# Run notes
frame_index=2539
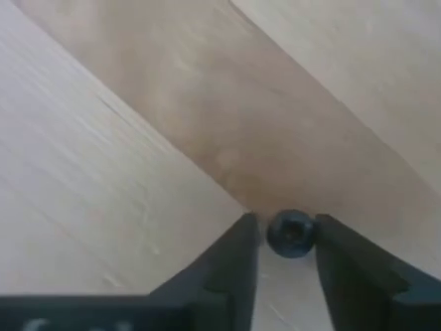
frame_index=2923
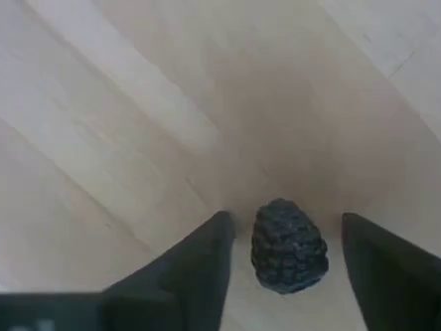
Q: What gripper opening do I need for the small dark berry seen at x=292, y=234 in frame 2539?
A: Probably around 1.4 centimeters.
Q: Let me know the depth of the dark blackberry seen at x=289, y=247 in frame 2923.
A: Its depth is about 7.7 centimeters.
